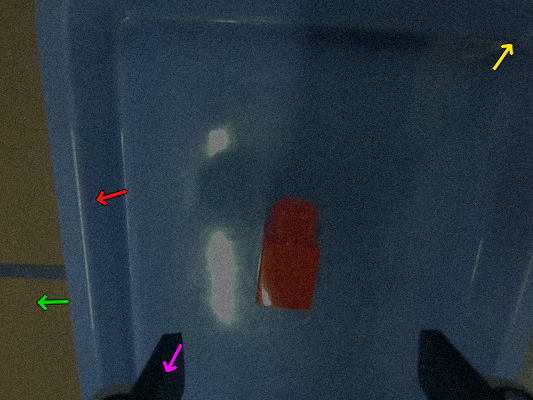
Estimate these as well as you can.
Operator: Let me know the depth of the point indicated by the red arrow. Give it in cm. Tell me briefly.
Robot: Looks like 21.0 centimetres.
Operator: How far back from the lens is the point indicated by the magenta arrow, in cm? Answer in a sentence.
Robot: That's 12.3 centimetres.
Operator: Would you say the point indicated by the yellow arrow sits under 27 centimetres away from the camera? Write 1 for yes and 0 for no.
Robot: 1
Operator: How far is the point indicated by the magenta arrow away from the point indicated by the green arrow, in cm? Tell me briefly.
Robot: Estimated: 17.0 centimetres.
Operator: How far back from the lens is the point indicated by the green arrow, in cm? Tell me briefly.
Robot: About 24.8 centimetres.
